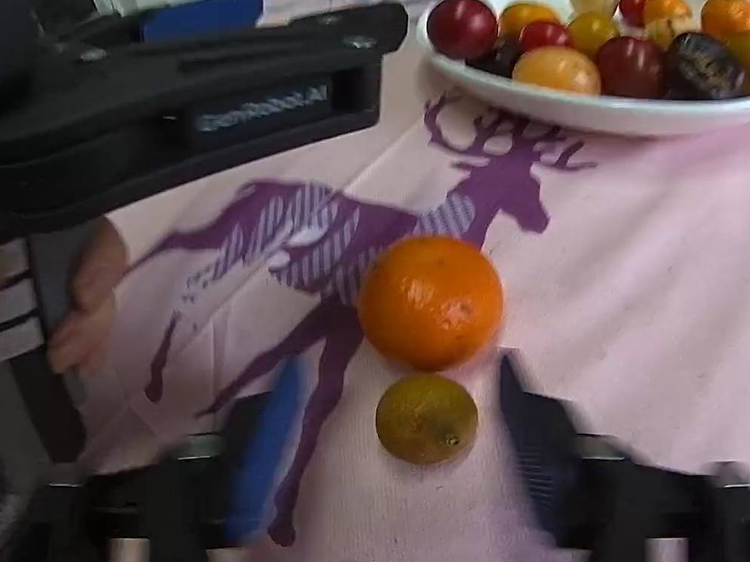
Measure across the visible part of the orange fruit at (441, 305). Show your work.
Actual size ≈ 4.4 cm
Endpoints: (363, 279), (498, 324)
Size in pixels = √((498 - 363)² + (324 - 279)²) = 142 px
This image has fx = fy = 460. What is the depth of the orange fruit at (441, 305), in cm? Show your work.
Depth = focal length × actual size / size in pixels = 460 × 4.4 / 142 = 14.3 cm
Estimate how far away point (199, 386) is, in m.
0.164
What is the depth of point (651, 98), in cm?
19.0
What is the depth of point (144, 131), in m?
0.071
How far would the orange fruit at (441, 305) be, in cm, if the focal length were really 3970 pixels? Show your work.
Depth = focal length × actual size / size in pixels = 3970 × 4.4 / 142 = 123.0 cm
